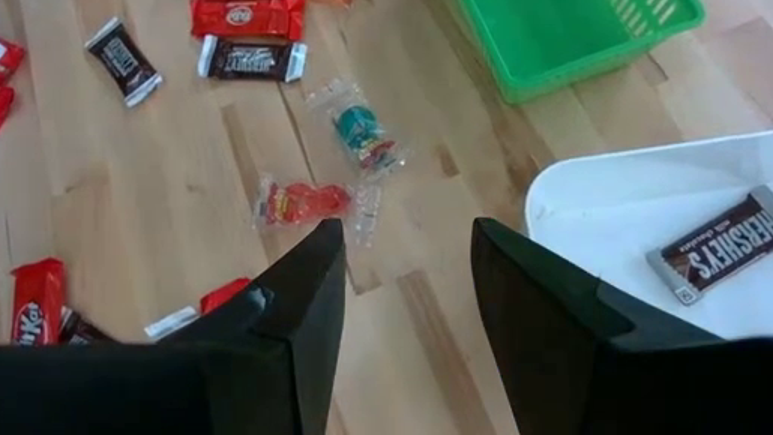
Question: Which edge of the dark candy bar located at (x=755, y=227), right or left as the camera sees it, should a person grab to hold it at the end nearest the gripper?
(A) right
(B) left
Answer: B

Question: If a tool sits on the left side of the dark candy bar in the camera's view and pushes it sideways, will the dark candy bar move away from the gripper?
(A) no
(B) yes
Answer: B

